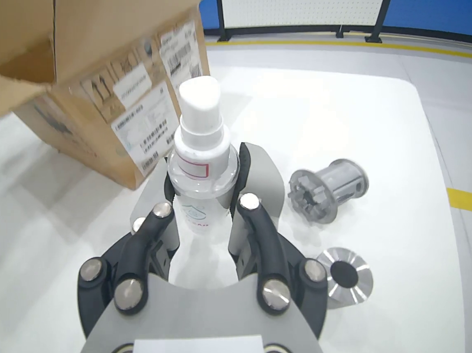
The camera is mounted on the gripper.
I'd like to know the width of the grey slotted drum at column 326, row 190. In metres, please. I'd put it at 0.046 m.
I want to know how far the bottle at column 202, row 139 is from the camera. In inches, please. That's 3.1 in.
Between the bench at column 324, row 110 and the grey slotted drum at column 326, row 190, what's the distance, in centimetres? About 20.1 cm.
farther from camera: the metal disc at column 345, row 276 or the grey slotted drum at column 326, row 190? The grey slotted drum is the farther one.
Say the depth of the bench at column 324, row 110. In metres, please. 0.330 m or so.
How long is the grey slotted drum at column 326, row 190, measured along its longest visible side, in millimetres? About 79 mm.
